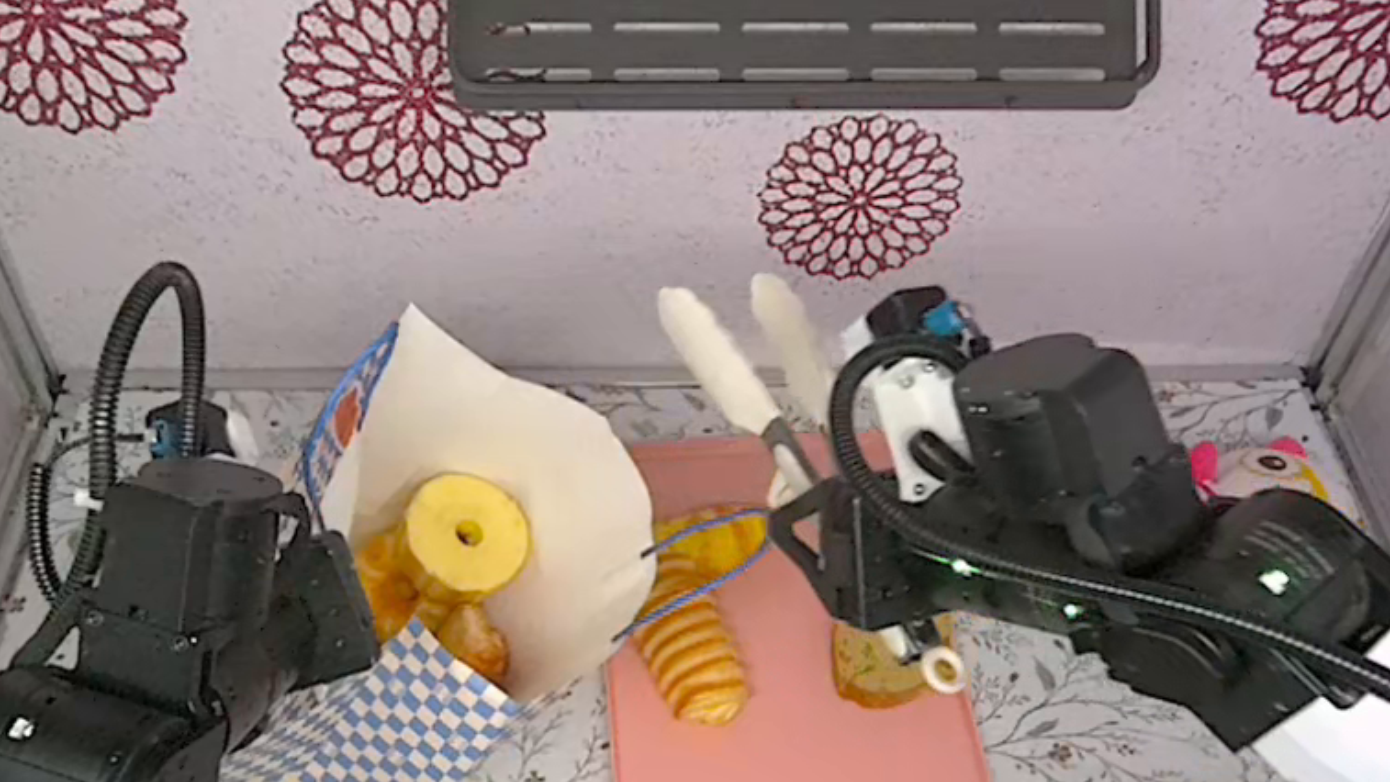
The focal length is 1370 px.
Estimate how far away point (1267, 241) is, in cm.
118.6
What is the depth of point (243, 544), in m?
0.539
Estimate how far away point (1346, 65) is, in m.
1.058
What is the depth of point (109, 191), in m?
1.125
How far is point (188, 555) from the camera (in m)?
0.511
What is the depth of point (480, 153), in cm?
110.8
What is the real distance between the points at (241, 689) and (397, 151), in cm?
65.4
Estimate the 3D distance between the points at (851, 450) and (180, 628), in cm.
26.6
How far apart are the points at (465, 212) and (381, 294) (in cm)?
12.0
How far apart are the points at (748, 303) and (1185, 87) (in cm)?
53.6
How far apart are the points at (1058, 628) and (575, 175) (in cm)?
70.3
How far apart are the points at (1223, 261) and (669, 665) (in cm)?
62.2
